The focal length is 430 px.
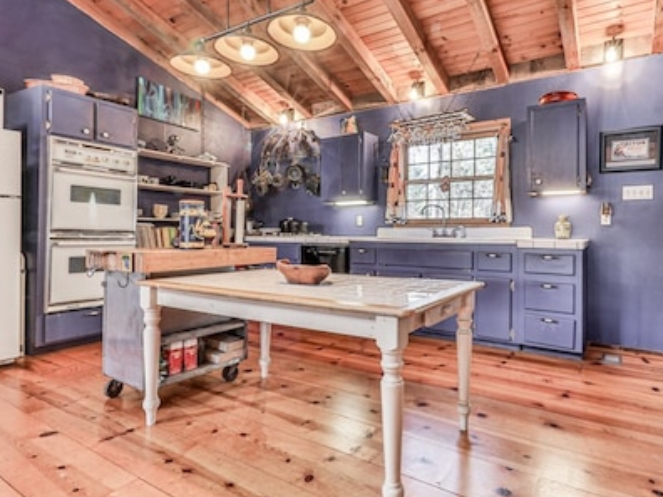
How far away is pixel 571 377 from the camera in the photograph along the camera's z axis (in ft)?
9.68

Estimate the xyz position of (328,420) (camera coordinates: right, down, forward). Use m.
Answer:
(0.01, 0.94, 2.42)

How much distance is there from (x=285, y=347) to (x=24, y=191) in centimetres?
259

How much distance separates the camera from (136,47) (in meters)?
4.93

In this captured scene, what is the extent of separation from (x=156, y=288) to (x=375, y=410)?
4.58 ft

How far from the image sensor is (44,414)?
2.65 meters

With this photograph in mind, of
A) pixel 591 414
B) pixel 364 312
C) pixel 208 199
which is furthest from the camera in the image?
pixel 208 199

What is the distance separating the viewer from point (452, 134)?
3669mm

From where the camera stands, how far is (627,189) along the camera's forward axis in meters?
3.47

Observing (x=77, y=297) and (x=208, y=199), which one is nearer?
(x=77, y=297)

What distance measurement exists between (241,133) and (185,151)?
986 millimetres

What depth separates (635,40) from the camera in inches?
132

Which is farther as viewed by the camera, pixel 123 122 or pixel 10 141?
pixel 123 122

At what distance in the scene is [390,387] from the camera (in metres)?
1.50

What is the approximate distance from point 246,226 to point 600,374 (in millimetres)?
4507

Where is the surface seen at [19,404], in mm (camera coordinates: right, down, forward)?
(-1835, 914, 2815)

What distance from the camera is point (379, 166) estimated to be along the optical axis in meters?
4.97

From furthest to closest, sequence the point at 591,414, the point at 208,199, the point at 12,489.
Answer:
the point at 208,199
the point at 591,414
the point at 12,489

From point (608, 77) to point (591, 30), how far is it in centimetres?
44

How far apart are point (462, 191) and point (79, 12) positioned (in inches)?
172

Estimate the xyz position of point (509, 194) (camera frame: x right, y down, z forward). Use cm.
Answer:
(182, -55, 410)

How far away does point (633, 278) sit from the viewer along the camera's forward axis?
349cm

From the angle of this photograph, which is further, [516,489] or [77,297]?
[77,297]
